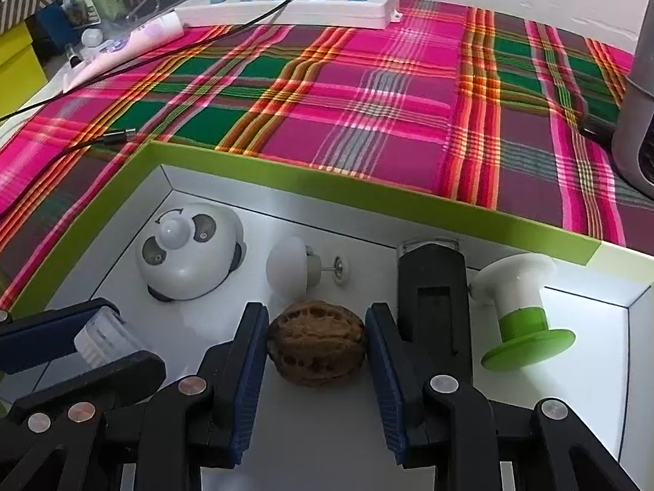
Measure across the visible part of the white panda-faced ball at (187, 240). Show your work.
Actual size ~ 3.8 cm
Edges: (174, 209), (209, 292)
Size in the image = sqrt((209 - 174)**2 + (292 - 209)**2) = 90 px
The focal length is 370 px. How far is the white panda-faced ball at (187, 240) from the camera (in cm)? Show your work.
Depth = focal length * actual size / size in the image = 370 * 3.8 / 90 = 15.6 cm
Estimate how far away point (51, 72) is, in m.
0.394
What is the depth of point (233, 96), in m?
0.253
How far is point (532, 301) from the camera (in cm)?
10.5
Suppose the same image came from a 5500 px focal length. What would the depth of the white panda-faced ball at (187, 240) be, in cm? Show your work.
Depth = focal length * actual size / size in the image = 5500 * 3.8 / 90 = 232.2 cm
